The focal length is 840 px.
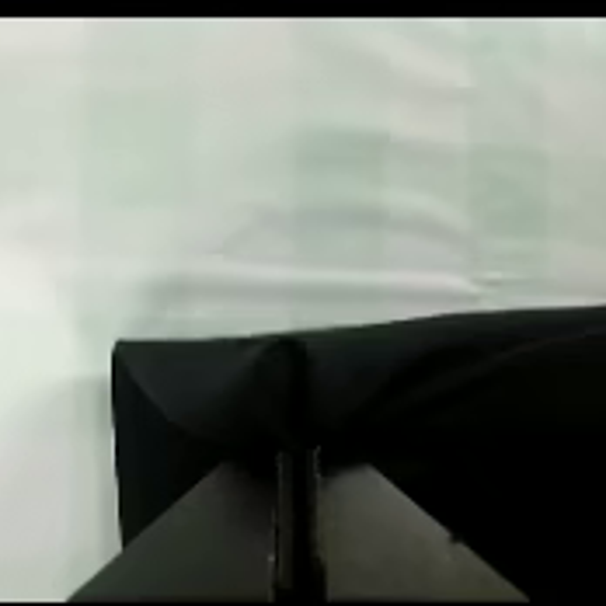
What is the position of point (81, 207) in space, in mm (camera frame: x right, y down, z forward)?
(-79, -34, 299)

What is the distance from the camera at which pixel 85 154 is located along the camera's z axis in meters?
0.301

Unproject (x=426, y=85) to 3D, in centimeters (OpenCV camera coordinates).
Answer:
(5.2, -9.2, 35.6)

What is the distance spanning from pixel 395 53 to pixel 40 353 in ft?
0.618

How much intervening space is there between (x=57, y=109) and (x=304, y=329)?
121mm

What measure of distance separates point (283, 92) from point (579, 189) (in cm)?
14.4

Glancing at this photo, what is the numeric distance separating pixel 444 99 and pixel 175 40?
0.116 m

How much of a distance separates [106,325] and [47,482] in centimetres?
5.8

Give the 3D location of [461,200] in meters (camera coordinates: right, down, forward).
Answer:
(0.067, -0.044, 0.356)

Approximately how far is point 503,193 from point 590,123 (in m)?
0.060

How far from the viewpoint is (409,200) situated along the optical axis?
1.139 ft

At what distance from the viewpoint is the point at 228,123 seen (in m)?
0.323

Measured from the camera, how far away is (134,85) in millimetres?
310

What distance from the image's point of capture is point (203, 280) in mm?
312

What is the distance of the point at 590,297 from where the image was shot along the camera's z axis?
14.75 inches

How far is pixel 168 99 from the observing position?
315mm

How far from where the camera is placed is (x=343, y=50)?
343 millimetres

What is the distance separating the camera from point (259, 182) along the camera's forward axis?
1.065 ft
